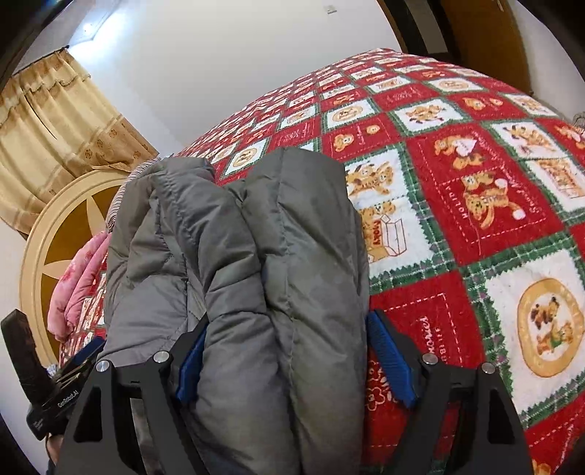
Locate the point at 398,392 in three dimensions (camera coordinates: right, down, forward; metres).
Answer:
(0.038, 0.051, 0.063)

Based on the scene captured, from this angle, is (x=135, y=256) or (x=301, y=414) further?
(x=135, y=256)

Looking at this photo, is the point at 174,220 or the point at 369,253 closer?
the point at 174,220

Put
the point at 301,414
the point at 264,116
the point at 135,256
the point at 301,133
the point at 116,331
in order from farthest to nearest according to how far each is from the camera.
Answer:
the point at 264,116
the point at 301,133
the point at 135,256
the point at 116,331
the point at 301,414

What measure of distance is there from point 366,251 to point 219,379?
11.3 cm

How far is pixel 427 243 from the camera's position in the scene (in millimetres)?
121

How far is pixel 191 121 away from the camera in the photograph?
1.928m

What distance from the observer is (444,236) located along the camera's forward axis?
116 millimetres

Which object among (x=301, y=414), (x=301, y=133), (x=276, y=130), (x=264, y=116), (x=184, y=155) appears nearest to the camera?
(x=301, y=414)

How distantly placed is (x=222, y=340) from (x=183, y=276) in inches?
2.47

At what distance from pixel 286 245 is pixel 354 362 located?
0.064 m

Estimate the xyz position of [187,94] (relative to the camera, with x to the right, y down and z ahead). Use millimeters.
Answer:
(-1088, -1606, 1678)

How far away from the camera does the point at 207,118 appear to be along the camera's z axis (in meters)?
1.917

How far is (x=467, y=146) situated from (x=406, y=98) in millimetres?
167

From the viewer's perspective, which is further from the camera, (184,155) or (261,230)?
(184,155)

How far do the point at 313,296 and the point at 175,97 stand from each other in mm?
2591

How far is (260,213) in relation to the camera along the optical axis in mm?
123

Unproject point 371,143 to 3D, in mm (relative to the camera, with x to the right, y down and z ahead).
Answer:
(83, -118, 214)

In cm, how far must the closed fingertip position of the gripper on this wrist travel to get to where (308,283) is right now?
3.7

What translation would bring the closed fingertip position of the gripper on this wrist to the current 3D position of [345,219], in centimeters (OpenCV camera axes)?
(2.9, -5.6, 0.1)

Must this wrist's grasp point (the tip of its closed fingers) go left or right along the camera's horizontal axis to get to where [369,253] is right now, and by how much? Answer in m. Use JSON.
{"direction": "right", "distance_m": 0.048}

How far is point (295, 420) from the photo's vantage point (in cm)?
7.4

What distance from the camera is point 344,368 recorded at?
8.1 cm

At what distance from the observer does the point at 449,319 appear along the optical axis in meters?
0.090

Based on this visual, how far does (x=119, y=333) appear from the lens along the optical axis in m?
0.102

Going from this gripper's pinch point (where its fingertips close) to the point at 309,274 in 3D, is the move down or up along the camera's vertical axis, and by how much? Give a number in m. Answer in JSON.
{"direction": "up", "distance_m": 0.026}

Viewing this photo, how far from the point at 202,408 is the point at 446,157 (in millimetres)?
231
